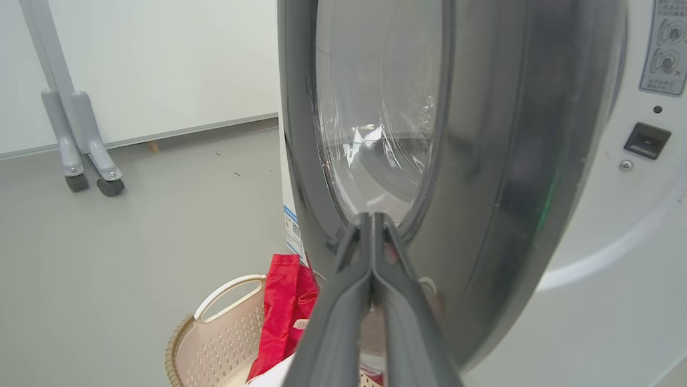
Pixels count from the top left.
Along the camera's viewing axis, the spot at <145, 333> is 24.3 inches out.
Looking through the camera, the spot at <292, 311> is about 19.7 inches away.
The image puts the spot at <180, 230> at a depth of 36.1 inches.
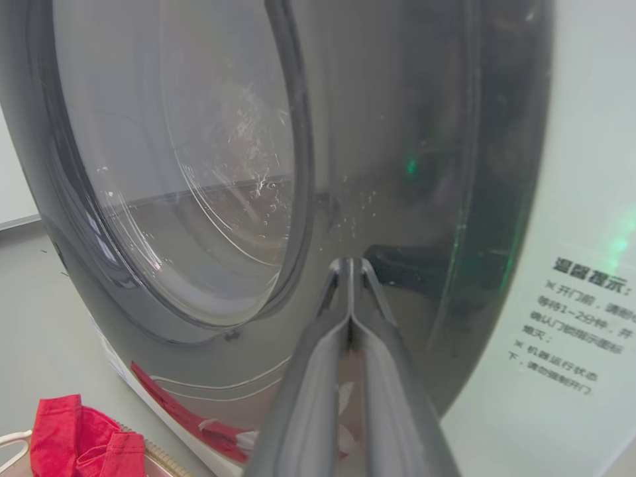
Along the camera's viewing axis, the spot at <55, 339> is 28.8 inches out.
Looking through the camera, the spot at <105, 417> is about 14.7 inches away.
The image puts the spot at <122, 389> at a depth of 23.8 inches.
